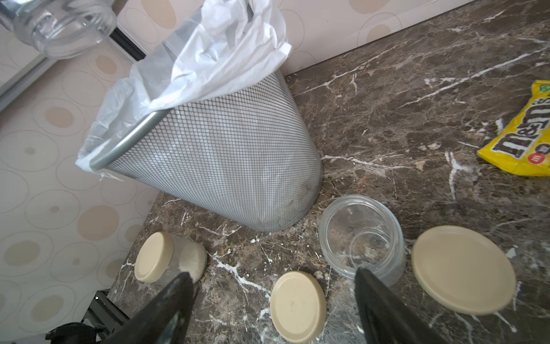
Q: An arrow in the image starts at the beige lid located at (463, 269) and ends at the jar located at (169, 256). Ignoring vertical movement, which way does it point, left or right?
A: left
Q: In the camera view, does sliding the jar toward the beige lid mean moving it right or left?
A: right
